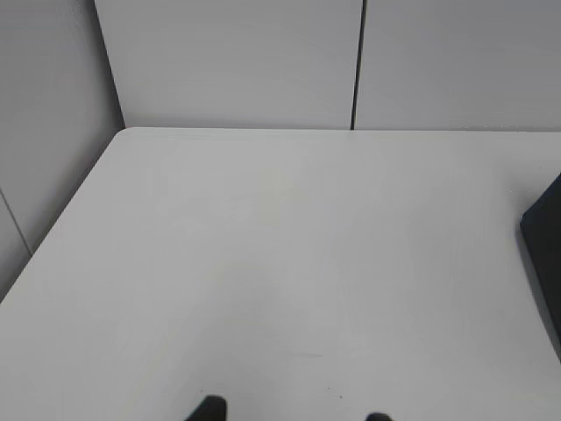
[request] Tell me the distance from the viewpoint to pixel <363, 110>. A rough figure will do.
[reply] 73 centimeters, roughly.
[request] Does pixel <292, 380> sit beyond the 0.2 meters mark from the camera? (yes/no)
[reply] yes
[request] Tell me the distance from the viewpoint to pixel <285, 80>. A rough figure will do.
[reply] Pixel <285, 80> sits about 70 centimeters away.
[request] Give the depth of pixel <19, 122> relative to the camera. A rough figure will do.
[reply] I'd say 52 centimeters.
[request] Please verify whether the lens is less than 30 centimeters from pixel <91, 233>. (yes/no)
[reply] no
